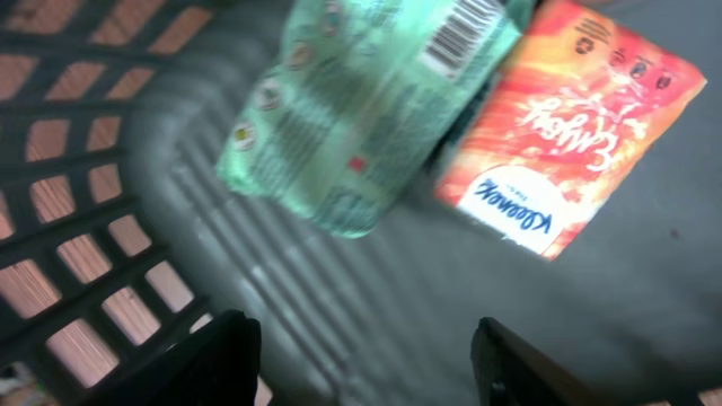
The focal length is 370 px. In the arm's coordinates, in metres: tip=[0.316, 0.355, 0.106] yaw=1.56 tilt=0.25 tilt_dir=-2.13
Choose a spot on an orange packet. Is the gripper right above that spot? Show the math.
Orange packet: at (595, 90)
Spot straight below the gripper: (399, 219)
Gap right in the picture ≈ 0.063 m
Gap up in the picture ≈ 0.060 m
Picture right, in the arm's axes = (cos(yaw), sin(yaw)) = (cos(1.56), sin(1.56)) = (0.011, 1.000)
Picture up, in the arm's axes = (-sin(yaw), cos(yaw)) = (-1.000, 0.011)
Move = gap right × picture right + gap up × picture up = 0.063 × (0.011, 1.000) + 0.060 × (-1.000, 0.011) = (-0.059, 0.064) m
Goal = tip + move = (0.316, 0.355) + (-0.059, 0.064) = (0.257, 0.419) m
Length of the move = √((-0.059)² + 0.064²) = 0.087 m
Lined up (within 0.02 m)? 0.087 ≥ 0.02, so no
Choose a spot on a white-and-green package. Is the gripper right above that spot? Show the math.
White-and-green package: at (389, 61)
Spot straight below the gripper: (399, 219)
Gap right in the picture ≈ -0.003 m
Gap up in the picture ≈ 0.069 m
Picture right, in the arm's axes = (cos(yaw), sin(yaw)) = (cos(1.56), sin(1.56)) = (0.011, 1.000)
Picture up, in the arm's axes = (-sin(yaw), cos(yaw)) = (-1.000, 0.011)
Move = gap right × picture right + gap up × picture up = -0.003 × (0.011, 1.000) + 0.069 × (-1.000, 0.011) = (-0.069, -0.002) m
Goal = tip + move = (0.316, 0.355) + (-0.069, -0.002) = (0.247, 0.353) m
Length of the move = √((-0.069)² + (-0.002)²) = 0.069 m
Lined up (within 0.02 m)? 0.069 ≥ 0.02, so no
